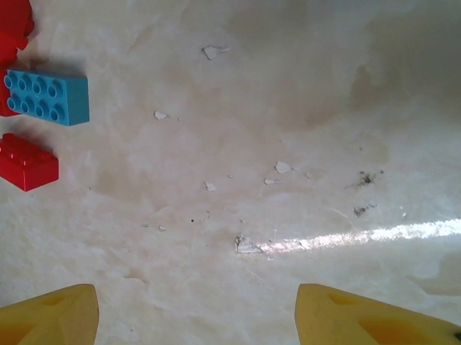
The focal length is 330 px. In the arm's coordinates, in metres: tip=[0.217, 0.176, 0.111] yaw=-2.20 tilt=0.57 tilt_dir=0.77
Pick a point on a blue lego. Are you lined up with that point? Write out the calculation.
Blue lego: at (48, 97)
Spot straight below the gripper: (297, 184)
Gap right in the image ≈ -0.169 m
Gap up in the image ≈ 0.038 m
Image right, in the arm's axes = (cos(yaw), sin(yaw)) = (cos(-2.20), sin(-2.20)) = (-0.589, -0.808)
Image up, in the arm's axes = (-sin(yaw), cos(yaw)) = (0.808, -0.589)
Move = gap right × image right + gap up × image up = -0.169 × (-0.589, -0.808) + 0.038 × (0.808, -0.589) = (0.130, 0.114) m
Target = tip + move = (0.217, 0.176) + (0.130, 0.114) = (0.347, 0.290) m
Length of the move = √(0.130² + 0.114²) = 0.173 m
Lined up (within 0.02 m)? 0.173 ≥ 0.02, so no
